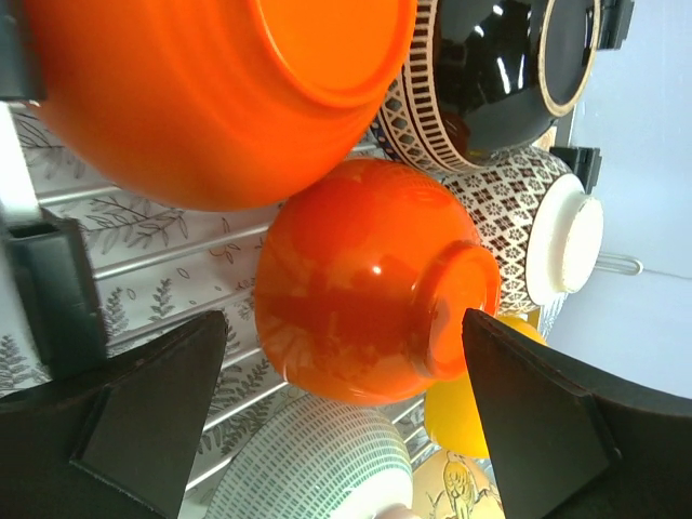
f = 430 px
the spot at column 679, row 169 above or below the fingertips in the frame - above
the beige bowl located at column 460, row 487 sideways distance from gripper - right by 3.1 inches
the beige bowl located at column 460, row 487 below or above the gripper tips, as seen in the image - below
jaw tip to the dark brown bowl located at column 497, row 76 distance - 4.0 inches
